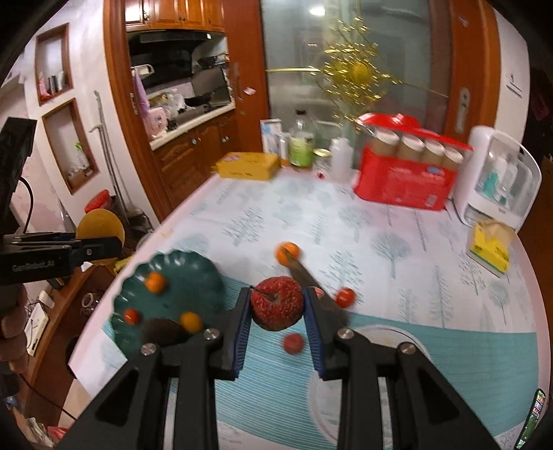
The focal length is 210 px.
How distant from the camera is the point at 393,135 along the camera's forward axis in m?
0.380

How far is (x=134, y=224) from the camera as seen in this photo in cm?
130.0

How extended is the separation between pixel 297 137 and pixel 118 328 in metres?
0.643

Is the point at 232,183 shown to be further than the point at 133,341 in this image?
Yes

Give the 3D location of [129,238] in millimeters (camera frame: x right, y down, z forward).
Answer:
(-1011, 2, 1182)

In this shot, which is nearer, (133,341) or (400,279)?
(133,341)

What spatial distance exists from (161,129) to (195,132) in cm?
32.8

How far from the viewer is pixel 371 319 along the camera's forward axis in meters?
0.300

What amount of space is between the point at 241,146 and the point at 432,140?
2.204 feet

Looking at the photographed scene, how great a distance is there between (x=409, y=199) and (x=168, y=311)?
60.5 centimetres

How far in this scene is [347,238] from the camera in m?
0.429

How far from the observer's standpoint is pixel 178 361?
0.198 ft

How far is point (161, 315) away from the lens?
31.4 cm

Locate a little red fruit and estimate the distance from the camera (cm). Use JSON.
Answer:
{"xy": [132, 315], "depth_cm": 29.3}

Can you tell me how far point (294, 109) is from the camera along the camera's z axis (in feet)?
2.007

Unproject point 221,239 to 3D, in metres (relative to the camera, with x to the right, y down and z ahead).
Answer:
(-0.124, 0.001, 0.451)

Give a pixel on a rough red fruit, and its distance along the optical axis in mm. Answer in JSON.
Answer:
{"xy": [276, 303], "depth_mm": 105}

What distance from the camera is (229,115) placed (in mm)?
1756

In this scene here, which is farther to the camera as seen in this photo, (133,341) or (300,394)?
(133,341)

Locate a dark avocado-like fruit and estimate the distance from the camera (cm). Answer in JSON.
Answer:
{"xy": [160, 330], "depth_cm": 24.9}
